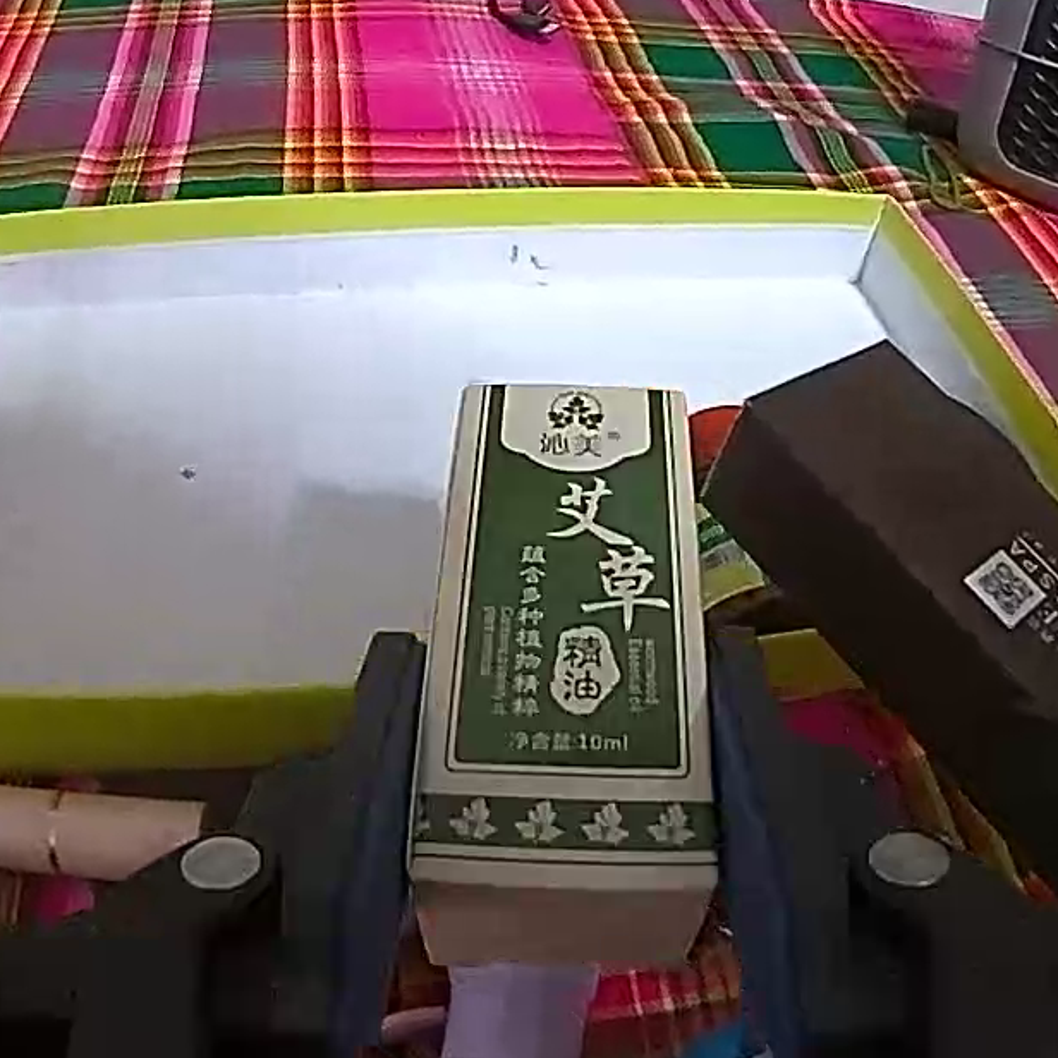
<question>Which way along the image's horizontal axis does the plaid cloth at 267,105 need to go to meet the green oil box at 564,603? Reply with left or right.</question>
<answer>right</answer>
<question>Quick check: is the green oil box at 564,603 narrow enough for fingers that open to 1 centimetre? (yes/no)</question>
<answer>no</answer>
<question>If the plaid cloth at 267,105 is your reference, is the green oil box at 564,603 up or down in this image?</question>
<answer>down</answer>
<question>If the green oil box at 564,603 is the reference, is the plaid cloth at 267,105 closer to the camera or farther away?</question>
<answer>farther</answer>
